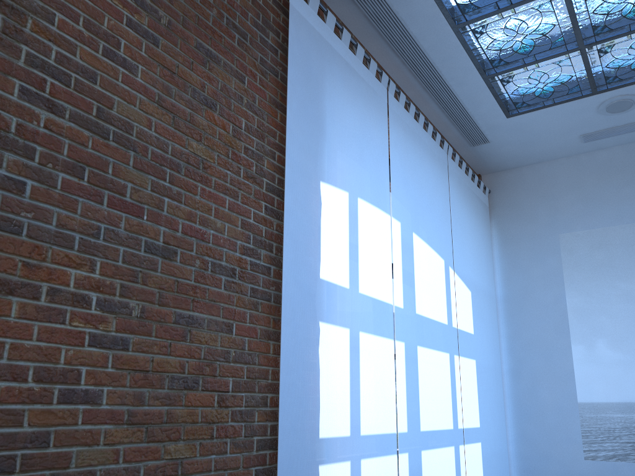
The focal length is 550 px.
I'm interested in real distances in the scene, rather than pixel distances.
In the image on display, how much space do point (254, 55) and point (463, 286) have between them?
3194mm

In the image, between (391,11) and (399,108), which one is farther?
(399,108)

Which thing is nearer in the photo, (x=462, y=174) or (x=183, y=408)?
(x=183, y=408)

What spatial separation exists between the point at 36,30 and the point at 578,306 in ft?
18.2

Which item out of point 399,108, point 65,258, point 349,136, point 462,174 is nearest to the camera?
point 65,258

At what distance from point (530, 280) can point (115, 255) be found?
5145 millimetres

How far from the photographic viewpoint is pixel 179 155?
243 centimetres

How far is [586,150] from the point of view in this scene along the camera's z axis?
606 centimetres

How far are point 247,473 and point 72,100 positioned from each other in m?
1.74

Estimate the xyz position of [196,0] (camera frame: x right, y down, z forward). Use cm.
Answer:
(-59, -126, 267)

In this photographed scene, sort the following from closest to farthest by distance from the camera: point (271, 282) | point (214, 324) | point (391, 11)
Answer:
point (214, 324) → point (271, 282) → point (391, 11)

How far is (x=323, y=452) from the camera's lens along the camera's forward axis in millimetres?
2919

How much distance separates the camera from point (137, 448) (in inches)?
80.2

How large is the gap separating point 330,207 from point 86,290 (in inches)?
67.3

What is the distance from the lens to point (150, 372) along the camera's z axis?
2134 mm

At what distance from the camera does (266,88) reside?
10.1ft

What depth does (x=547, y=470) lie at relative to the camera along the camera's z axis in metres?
5.62

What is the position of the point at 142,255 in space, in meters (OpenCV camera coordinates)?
(-0.70, -0.02, 2.18)

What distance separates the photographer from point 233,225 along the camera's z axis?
2.67 m

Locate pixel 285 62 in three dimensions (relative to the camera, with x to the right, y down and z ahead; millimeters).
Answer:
(-191, -1177, 3280)

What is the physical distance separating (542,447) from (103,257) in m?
5.19

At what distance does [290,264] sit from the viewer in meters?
2.90
